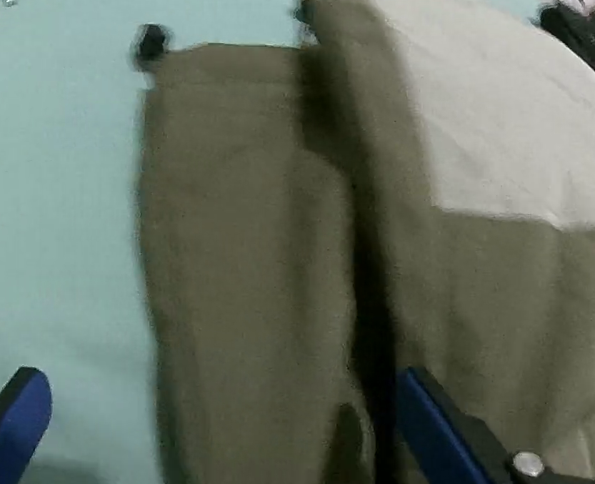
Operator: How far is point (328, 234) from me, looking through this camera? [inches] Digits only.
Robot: 5.4
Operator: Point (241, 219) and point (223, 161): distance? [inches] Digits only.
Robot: 1.0
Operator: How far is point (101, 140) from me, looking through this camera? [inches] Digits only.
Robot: 6.5
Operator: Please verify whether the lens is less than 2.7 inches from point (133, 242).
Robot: No.
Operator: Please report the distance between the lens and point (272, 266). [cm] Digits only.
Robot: 13.5
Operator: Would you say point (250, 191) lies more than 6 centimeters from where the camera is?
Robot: Yes.
